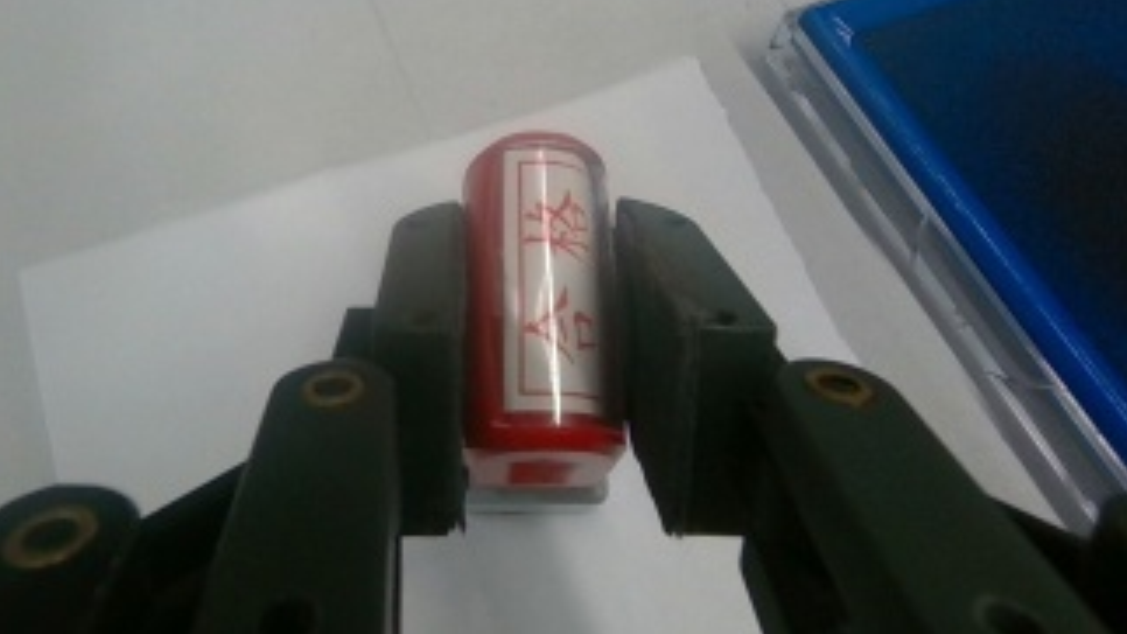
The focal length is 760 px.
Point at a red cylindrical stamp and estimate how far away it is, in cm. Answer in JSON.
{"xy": [547, 443], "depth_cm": 8.2}
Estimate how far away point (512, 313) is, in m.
0.09
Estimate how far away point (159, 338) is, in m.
0.14
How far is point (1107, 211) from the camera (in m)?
0.14
